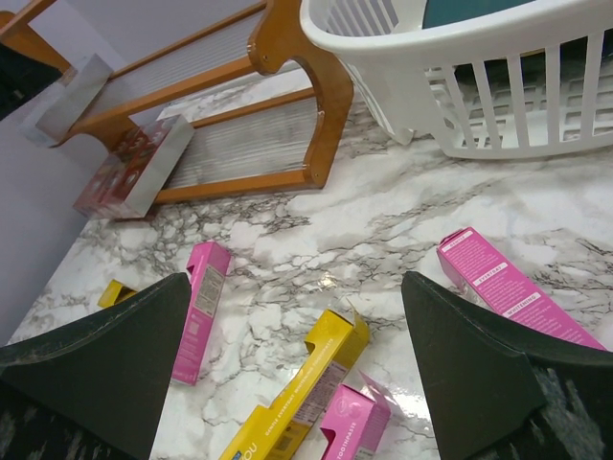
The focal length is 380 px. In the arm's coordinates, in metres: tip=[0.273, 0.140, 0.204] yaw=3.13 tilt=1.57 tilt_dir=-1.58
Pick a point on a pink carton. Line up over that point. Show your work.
Pink carton: pixel (209, 259)
Going straight down, the gripper lands at: (424, 403)
Gap right in the picture ≈ -0.207 m
Gap up in the picture ≈ 0.178 m
Picture right, in the arm's axes = (cos(yaw), sin(yaw)) = (cos(3.13), sin(3.13)) = (-1.000, 0.012)
Picture up, in the arm's axes = (-sin(yaw), cos(yaw)) = (-0.012, -1.000)
Move = gap right × picture right + gap up × picture up = -0.207 × (-1.000, 0.012) + 0.178 × (-0.012, -1.000) = (0.205, -0.180) m
New position = tip + move = (0.273, 0.140) + (0.205, -0.180) = (0.478, -0.040) m
Length of the move = √(0.205² + (-0.180)²) = 0.273 m
Lined up before moving (within 0.02 m)? 0.273 ≥ 0.02, so no
